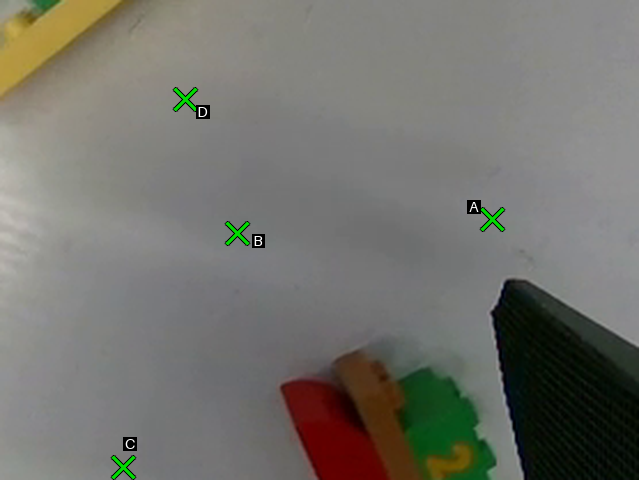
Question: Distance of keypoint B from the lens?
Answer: 28.0 centimeters

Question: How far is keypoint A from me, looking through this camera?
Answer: 29.5 centimeters

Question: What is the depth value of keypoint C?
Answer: 29.2 centimeters

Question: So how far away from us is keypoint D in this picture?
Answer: 26.7 centimeters

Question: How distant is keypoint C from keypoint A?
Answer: 14.4 centimeters

